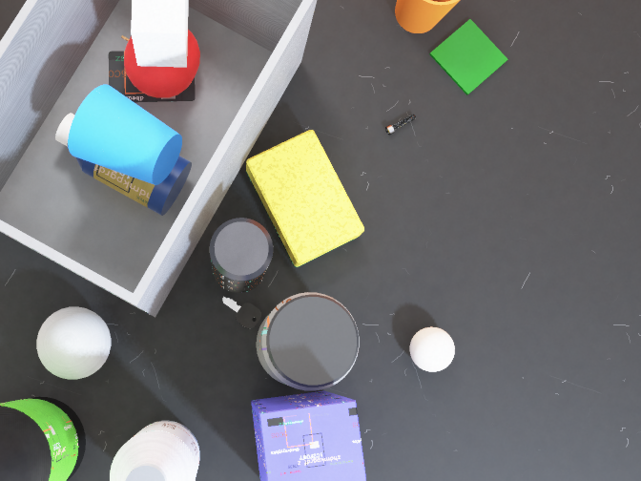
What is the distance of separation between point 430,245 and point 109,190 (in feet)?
1.069

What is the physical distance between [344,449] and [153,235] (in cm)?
31.3

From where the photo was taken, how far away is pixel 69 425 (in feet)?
2.345

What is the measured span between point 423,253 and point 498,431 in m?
0.189

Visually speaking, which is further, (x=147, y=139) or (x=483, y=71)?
(x=483, y=71)

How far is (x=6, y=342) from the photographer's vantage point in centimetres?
77.4

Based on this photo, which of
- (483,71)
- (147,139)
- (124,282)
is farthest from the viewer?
(483,71)

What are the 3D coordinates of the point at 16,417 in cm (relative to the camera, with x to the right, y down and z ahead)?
(-22.1, 12.9, 58.9)

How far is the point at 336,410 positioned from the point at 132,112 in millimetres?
304

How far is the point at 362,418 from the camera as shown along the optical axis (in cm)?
80.3

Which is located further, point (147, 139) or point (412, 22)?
point (412, 22)

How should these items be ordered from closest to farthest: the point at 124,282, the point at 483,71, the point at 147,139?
the point at 147,139
the point at 124,282
the point at 483,71

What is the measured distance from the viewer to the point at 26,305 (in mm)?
781

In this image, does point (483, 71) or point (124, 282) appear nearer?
point (124, 282)

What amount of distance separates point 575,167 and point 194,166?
1.289ft

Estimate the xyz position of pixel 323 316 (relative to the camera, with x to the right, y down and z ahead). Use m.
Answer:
(0.003, 0.061, 0.662)

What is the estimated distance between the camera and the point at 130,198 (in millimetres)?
775

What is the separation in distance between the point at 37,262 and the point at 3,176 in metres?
0.090

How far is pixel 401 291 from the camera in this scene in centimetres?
82.5

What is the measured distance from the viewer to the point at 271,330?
655mm

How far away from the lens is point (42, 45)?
70.7 centimetres

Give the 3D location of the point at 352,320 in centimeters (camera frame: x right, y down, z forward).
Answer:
(2.6, 6.4, 66.5)

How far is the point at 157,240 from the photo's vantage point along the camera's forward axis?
31.56 inches
